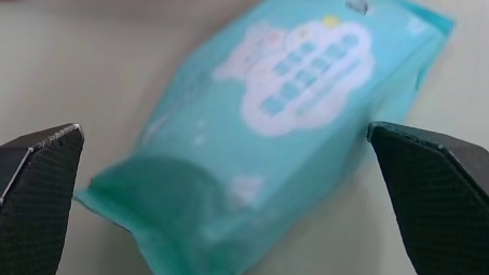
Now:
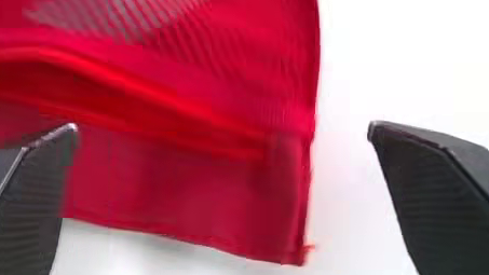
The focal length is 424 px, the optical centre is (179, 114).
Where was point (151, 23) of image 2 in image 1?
out of view
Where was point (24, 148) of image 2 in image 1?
on the gripper
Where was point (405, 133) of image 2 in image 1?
on the gripper
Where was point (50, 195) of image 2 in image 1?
on the gripper
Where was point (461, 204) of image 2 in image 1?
on the gripper
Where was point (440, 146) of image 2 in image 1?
on the gripper
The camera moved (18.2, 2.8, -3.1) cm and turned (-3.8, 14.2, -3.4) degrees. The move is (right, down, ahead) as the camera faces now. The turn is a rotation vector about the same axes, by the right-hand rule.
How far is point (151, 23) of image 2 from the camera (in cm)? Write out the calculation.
Same point in image 1: out of view, so can't triangulate
Depth ≈ 13.6 cm
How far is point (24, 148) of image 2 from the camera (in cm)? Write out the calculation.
Same point in image 1: it moves with the camera, so can't triangulate
Depth ≈ 7.4 cm
